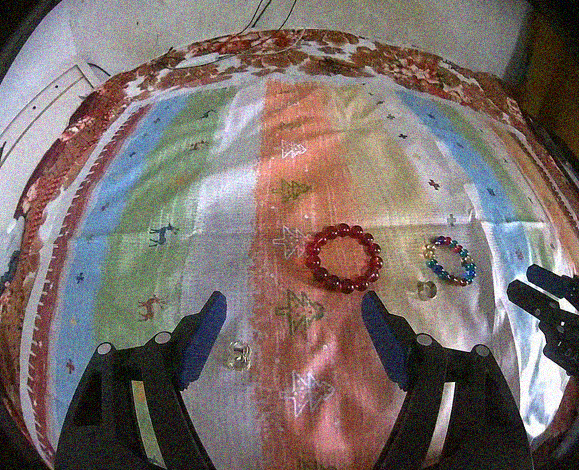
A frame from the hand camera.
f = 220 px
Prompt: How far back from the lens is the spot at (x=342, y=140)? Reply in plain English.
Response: The depth is 11.7 inches.

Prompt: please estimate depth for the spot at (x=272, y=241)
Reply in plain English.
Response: It's 8.4 inches away.

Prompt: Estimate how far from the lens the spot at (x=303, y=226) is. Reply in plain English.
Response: It's 8.8 inches away.

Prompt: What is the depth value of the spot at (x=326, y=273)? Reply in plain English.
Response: The camera is 7.6 inches from the spot at (x=326, y=273).

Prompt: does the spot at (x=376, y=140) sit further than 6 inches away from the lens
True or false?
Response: True

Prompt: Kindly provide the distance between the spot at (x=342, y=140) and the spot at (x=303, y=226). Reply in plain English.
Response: Roughly 6.4 inches.

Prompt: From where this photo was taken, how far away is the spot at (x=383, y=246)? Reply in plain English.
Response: About 8.2 inches.

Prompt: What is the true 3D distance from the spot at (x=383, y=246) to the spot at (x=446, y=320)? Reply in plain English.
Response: Close to 4.0 inches.

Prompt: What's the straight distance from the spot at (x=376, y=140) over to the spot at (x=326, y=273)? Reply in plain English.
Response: About 9.2 inches, straight-line.

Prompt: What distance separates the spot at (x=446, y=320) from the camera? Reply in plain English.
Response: It's roughly 6.6 inches from the lens.

